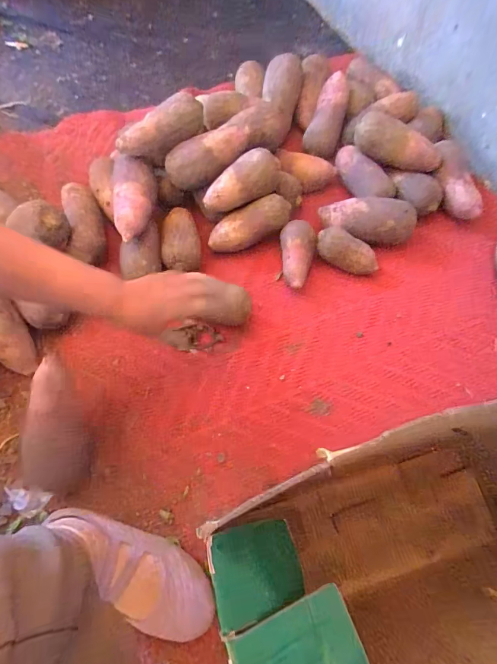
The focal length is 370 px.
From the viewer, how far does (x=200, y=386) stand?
0.603m

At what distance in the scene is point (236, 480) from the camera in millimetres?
544

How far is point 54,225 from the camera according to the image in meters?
0.587

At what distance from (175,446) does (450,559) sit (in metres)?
0.396

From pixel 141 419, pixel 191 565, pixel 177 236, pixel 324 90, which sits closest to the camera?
pixel 191 565

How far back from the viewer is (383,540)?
49.6cm

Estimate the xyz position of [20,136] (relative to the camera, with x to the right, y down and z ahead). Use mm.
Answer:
(-492, -422, 801)

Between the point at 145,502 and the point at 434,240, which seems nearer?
the point at 145,502

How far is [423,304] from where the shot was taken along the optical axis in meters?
0.644

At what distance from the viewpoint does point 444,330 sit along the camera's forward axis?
2.032 feet

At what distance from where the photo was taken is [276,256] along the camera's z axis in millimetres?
647

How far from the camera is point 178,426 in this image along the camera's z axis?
575mm

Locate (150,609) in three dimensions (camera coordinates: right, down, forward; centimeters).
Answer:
(-11.5, 32.5, 43.6)

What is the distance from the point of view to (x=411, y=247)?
0.681 meters

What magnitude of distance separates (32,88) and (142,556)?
3.354 ft

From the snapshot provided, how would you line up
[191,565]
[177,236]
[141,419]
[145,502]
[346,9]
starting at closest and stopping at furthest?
[191,565] < [145,502] < [141,419] < [177,236] < [346,9]

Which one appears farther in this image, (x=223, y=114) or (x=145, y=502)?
(x=223, y=114)

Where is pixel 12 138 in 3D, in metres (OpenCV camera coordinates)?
(-0.508, -0.417, 0.799)

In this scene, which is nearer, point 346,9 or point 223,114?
point 223,114

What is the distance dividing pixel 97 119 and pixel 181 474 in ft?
2.427

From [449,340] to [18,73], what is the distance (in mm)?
1111

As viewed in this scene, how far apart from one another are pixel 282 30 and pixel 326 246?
701mm

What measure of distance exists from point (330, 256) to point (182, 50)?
719 mm
